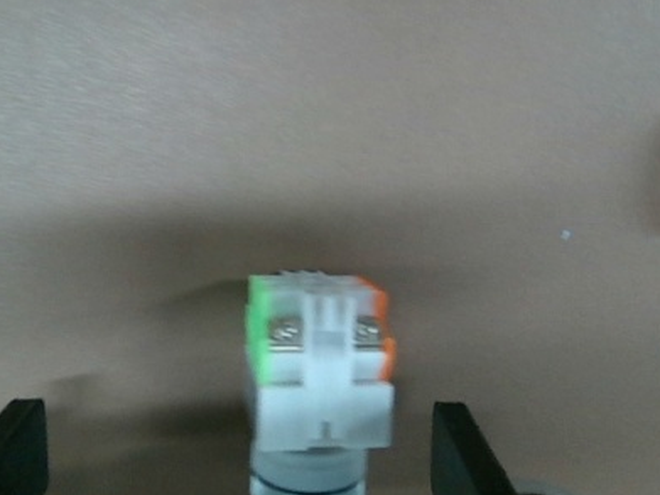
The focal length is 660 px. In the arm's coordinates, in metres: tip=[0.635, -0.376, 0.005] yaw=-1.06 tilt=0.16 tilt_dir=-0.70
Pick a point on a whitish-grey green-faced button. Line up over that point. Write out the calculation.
Whitish-grey green-faced button: pixel (319, 406)
Where the gripper would land: (241, 417)
Error right in the image ≈ 0.015 m
Error up in the image ≈ 0.011 m
Image right, in the arm's axes = (cos(yaw), sin(yaw)) = (cos(-1.06), sin(-1.06)) = (0.489, -0.872)
Image up, in the arm's axes = (-sin(yaw), cos(yaw)) = (0.872, 0.489)
Move = error right × image right + error up × image up = 0.015 × (0.489, -0.872) + 0.011 × (0.872, 0.489) = (0.017, -0.008) m
New position = tip + move = (0.635, -0.376) + (0.017, -0.008) = (0.652, -0.384) m
Distance to move = √(0.017² + (-0.008)²) = 0.019 m
Lined up already (within 0.02 m)? 0.019 < 0.02, so yes
